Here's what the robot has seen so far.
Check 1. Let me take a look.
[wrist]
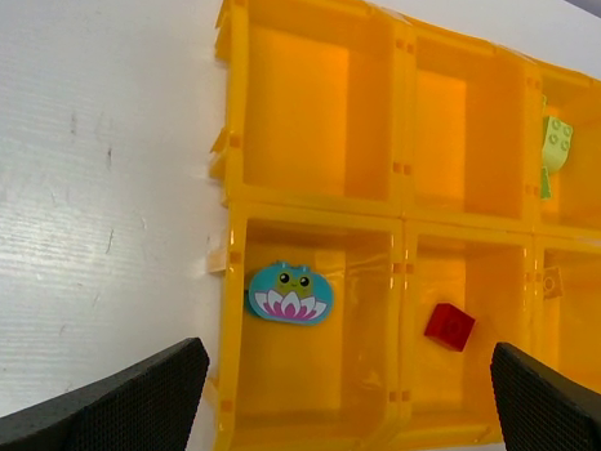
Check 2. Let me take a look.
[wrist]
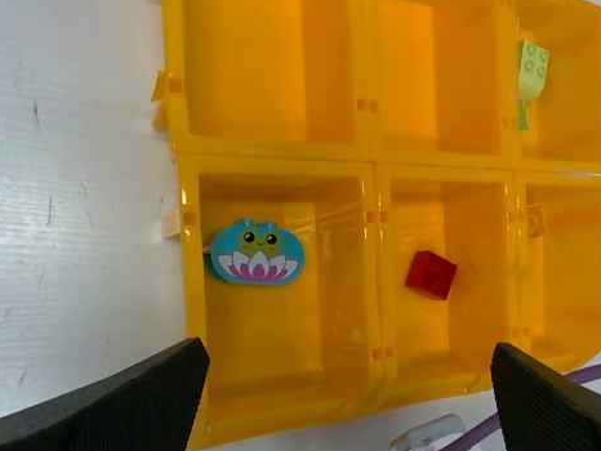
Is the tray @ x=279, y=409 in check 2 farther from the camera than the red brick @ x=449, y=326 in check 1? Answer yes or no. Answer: no
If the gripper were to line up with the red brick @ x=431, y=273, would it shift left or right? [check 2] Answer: right
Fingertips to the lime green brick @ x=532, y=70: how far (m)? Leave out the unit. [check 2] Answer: 0.406
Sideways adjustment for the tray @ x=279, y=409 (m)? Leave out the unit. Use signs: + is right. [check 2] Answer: -0.053
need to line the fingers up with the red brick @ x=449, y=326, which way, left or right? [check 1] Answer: right
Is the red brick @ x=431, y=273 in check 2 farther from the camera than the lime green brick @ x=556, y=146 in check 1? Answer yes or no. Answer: no
